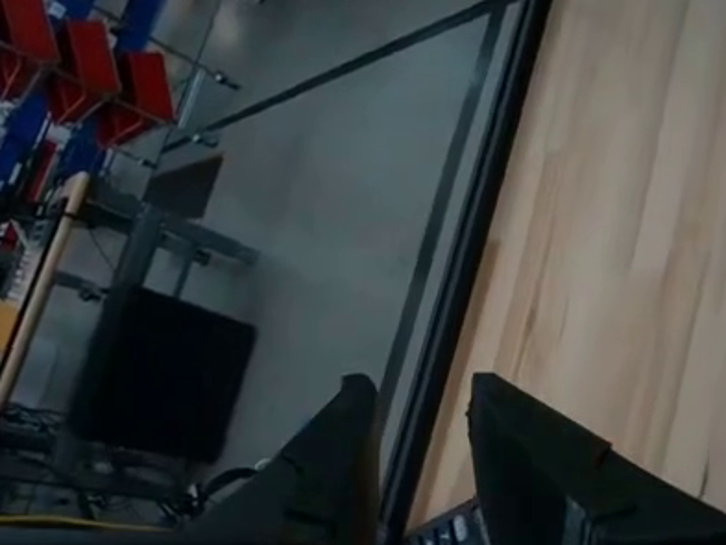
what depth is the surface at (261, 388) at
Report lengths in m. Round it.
2.4 meters

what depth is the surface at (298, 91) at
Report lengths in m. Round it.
3.1 meters

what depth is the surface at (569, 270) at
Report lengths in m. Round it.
0.4 meters

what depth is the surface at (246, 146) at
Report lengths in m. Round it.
3.4 meters

